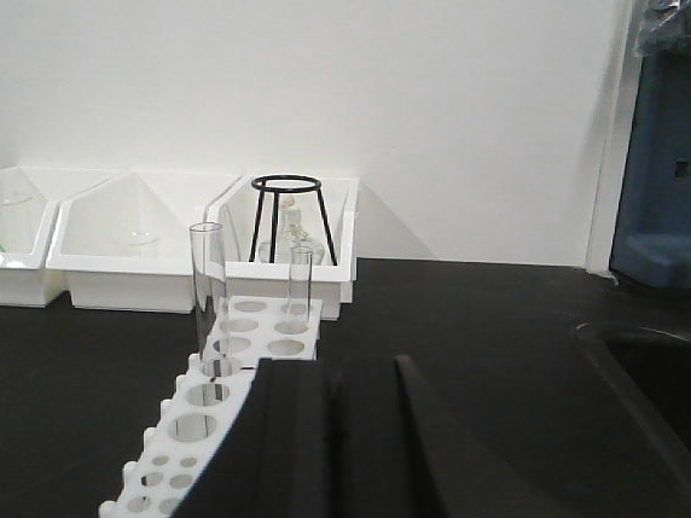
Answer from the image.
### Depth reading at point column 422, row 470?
8.1 cm.

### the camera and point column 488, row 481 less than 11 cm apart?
Yes.

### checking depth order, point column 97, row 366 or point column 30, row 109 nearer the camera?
Point column 97, row 366.

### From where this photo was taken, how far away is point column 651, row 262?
72.0 cm.

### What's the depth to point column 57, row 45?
76.4 cm.

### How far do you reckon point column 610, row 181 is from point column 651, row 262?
12.2 cm.

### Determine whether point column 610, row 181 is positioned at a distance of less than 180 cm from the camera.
Yes.

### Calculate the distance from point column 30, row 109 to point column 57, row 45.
9.5 cm.

